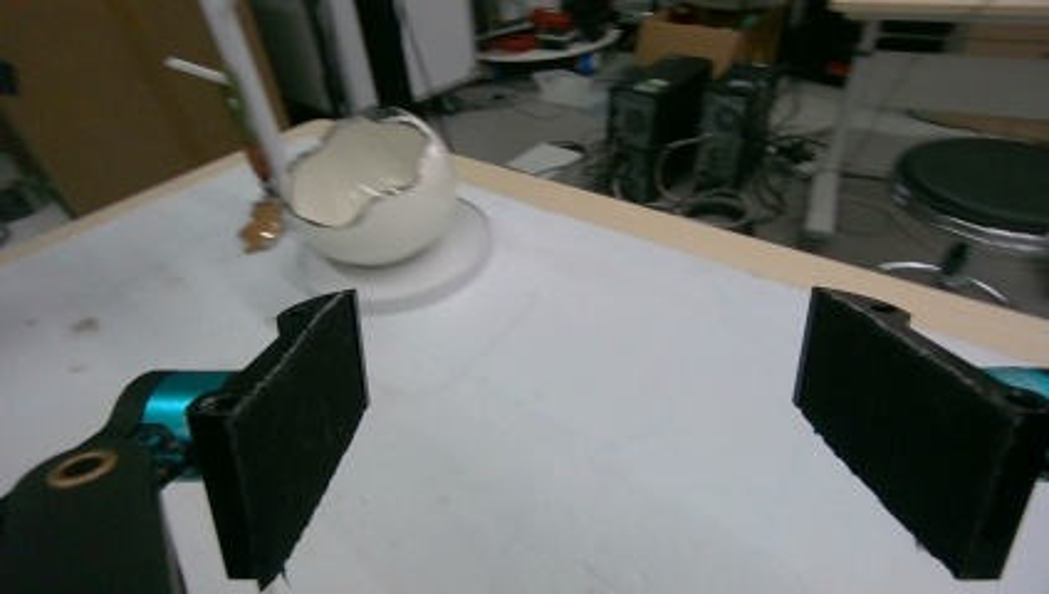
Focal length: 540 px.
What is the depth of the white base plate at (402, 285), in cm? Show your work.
Real size ≈ 14.6 cm
Opposite edges: (316, 289), (490, 239)
Size in the image = √((490 − 316)² + (289 − 239)²) = 181 px
Depth = focal length × real size ÷ size in the image = 540 × 14.6 ÷ 181 = 43.6 cm
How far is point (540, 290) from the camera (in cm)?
42.2
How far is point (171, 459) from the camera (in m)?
0.064
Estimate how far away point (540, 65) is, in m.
2.871
